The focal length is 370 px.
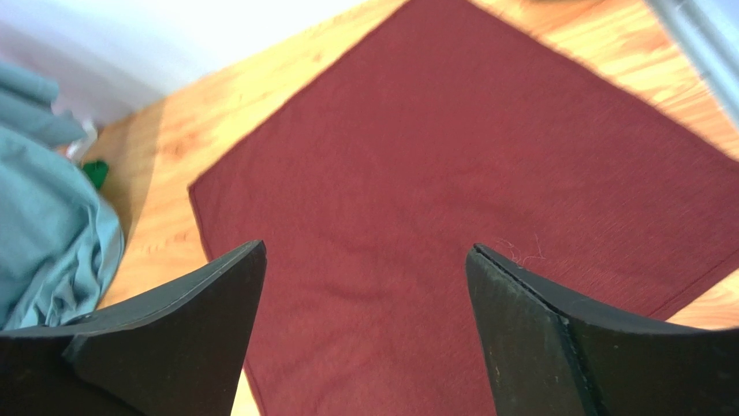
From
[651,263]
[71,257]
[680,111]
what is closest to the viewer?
[651,263]

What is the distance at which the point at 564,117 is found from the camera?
377mm

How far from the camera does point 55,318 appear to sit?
540mm

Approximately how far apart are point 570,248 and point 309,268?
0.268 m

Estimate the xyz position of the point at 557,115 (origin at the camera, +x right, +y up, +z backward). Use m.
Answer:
(0.198, 0.094, -0.380)

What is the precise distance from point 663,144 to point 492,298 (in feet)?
1.058

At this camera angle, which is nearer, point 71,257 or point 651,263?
point 651,263

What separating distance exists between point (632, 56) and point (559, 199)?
17.3 cm

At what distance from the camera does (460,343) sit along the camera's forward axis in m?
0.333

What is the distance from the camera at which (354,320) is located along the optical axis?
0.382 m

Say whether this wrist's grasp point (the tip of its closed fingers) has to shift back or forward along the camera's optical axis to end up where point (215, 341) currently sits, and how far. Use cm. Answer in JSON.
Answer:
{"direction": "back", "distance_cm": 4.7}

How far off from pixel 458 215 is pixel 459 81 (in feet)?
0.570

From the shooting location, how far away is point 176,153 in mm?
622

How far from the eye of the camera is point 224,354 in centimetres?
10.9

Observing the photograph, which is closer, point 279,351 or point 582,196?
point 582,196

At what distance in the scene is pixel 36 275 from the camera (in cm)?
58.2

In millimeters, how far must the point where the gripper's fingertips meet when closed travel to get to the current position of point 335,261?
274

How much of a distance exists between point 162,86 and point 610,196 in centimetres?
74.8

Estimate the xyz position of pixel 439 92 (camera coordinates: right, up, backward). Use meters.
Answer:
(0.091, 0.140, -0.453)

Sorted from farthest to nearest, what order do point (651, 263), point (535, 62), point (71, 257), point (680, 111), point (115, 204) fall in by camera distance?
point (115, 204), point (71, 257), point (535, 62), point (680, 111), point (651, 263)

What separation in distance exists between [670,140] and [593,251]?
0.409 ft

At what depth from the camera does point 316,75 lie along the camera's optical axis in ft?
1.822

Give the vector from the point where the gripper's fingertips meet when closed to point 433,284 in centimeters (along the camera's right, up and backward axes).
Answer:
(6.8, -5.9, -21.5)

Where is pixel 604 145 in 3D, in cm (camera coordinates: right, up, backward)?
(22.7, 5.8, -35.0)

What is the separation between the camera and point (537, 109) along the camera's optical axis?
39.2 centimetres

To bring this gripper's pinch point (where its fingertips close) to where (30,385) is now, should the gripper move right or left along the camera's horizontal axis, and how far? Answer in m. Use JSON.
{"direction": "left", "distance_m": 0.046}

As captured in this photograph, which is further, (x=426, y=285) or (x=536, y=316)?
(x=426, y=285)
